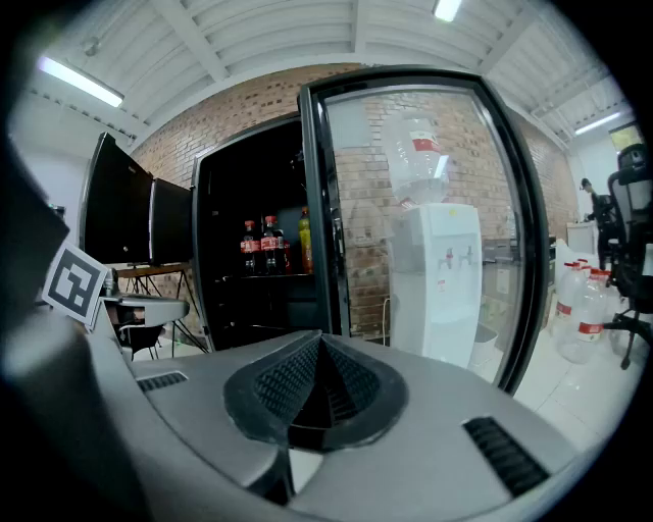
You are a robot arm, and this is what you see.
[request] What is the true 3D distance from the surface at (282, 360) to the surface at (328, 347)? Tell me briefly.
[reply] Looks like 3.4 centimeters.
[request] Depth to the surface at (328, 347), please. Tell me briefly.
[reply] The depth is 9.0 centimeters.
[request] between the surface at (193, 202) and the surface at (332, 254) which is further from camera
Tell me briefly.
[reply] the surface at (193, 202)
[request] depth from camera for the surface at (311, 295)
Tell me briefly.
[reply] Close to 64.0 centimeters.
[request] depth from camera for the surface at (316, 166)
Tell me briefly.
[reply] About 26.1 centimeters from the camera.
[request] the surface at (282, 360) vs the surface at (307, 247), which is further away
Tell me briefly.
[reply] Looks like the surface at (307, 247).
